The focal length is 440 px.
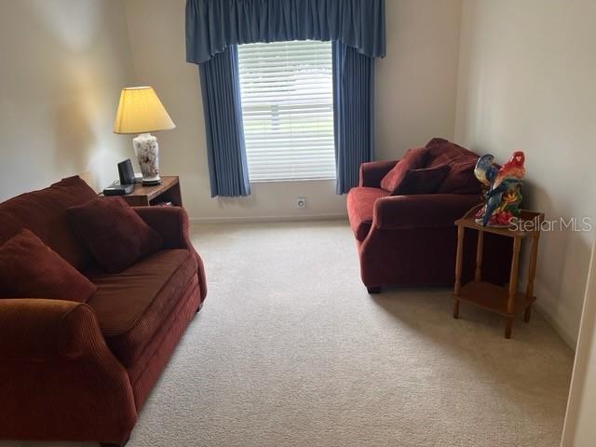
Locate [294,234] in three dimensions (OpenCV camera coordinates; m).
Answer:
(-0.03, 0.10, 4.19)

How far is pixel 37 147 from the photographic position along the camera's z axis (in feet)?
9.48

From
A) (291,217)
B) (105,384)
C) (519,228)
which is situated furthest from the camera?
(291,217)

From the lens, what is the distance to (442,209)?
2703 mm

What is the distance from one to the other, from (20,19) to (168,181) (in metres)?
1.43

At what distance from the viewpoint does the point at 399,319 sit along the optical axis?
2660 millimetres

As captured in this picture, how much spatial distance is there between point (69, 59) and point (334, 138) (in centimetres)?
232

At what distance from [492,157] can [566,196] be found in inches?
16.8

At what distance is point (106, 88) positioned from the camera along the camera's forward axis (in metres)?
3.77

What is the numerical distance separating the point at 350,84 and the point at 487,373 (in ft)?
9.16

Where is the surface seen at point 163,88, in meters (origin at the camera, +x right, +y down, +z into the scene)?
(-1.30, -1.31, 4.26)

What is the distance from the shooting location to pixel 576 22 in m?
2.21

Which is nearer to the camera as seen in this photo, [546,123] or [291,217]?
[546,123]

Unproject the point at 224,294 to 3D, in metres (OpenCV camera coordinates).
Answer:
(-0.51, 0.50, 3.08)

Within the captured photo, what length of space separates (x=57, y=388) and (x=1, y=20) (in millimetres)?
2200

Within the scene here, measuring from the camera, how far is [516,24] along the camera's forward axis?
9.45ft

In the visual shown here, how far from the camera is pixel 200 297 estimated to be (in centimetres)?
284

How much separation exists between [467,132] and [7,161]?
3493 millimetres

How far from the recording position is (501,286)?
113 inches

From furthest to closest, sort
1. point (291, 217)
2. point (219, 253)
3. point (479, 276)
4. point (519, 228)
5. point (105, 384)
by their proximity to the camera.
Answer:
point (291, 217) → point (219, 253) → point (479, 276) → point (519, 228) → point (105, 384)

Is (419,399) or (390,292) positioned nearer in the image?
(419,399)

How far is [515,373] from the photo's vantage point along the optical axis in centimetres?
213

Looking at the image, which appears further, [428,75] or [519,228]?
[428,75]
